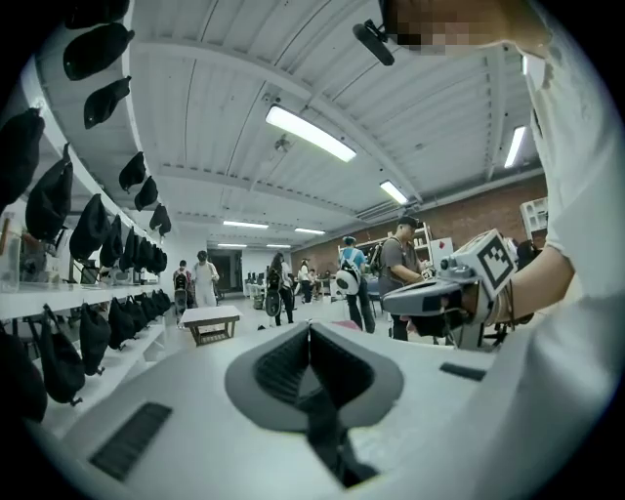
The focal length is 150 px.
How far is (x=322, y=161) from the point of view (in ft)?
7.550

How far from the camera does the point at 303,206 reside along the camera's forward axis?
385.5cm

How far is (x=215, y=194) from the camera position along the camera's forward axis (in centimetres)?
277.3

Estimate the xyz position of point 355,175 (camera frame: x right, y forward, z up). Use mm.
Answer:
(892, 2740, 1502)

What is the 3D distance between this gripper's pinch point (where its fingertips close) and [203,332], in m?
2.298

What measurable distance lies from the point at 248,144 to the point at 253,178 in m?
0.786

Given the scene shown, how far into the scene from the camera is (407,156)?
211.5 cm

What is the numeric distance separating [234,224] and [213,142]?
7.173ft

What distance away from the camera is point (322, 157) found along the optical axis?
86.93 inches

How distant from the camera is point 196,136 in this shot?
4.468ft

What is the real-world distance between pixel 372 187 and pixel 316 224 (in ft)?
7.603

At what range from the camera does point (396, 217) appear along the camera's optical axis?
13.601ft

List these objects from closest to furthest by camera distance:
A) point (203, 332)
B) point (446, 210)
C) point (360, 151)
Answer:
point (203, 332) < point (360, 151) < point (446, 210)

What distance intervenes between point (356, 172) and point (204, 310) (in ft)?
11.363

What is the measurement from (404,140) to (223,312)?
3.585 metres

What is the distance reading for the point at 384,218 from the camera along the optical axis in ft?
14.161

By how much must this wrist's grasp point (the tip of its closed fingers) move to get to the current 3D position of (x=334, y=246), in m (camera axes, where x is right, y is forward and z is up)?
(0.748, 4.781, 0.145)

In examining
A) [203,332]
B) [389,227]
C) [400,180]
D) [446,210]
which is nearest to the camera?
[203,332]

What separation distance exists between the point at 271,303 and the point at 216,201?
2.659 m

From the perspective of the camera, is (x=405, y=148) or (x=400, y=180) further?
(x=400, y=180)

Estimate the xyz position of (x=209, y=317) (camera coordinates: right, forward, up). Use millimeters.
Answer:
(-1138, 1362, -765)

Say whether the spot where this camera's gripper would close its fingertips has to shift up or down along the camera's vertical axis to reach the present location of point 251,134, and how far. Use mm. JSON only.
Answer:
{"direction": "up", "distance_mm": 1574}

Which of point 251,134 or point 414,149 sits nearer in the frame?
point 251,134

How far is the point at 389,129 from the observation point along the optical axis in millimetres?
1585

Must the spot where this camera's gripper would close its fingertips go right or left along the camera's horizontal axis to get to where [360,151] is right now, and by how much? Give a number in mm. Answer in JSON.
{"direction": "right", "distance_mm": 787}

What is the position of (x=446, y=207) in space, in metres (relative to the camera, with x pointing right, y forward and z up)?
(3.691, 3.129, 1.147)
